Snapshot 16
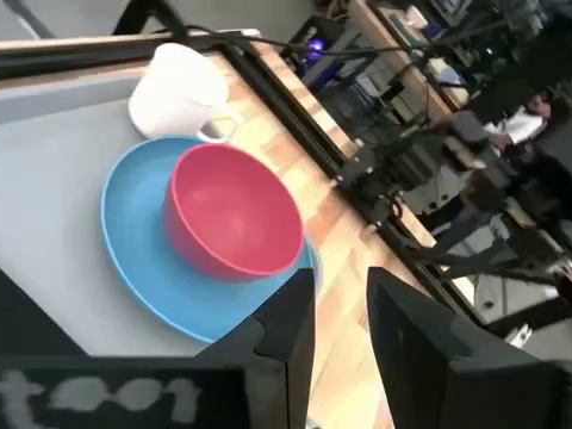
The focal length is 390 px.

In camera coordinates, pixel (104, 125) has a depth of 0.44 meters.
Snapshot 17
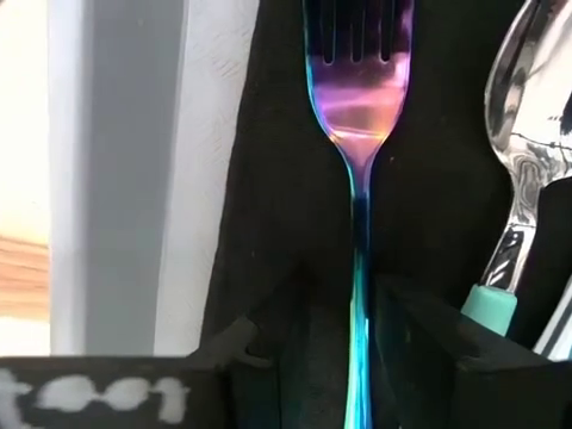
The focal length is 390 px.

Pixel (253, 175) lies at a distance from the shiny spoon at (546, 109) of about 0.07 meters.
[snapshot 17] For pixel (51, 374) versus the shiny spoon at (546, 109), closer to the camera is pixel (51, 374).
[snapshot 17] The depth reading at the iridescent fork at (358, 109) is 0.09 meters.
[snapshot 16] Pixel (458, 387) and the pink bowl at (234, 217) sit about 0.39 meters from each other.
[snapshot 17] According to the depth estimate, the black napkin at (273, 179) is 0.10 meters from the camera.
